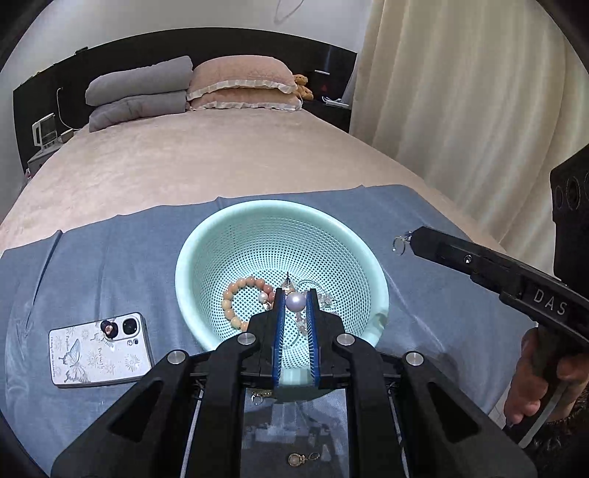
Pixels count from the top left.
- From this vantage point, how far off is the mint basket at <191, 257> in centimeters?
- 19.1 centimeters
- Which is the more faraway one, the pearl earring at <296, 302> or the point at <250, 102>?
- the point at <250, 102>
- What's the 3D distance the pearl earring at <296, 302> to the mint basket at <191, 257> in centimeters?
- 11.3 centimeters
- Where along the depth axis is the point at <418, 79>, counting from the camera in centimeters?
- 96.0 centimeters
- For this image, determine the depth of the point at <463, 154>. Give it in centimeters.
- 87.0 centimeters
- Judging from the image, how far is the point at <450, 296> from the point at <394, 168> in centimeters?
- 55.3 centimeters
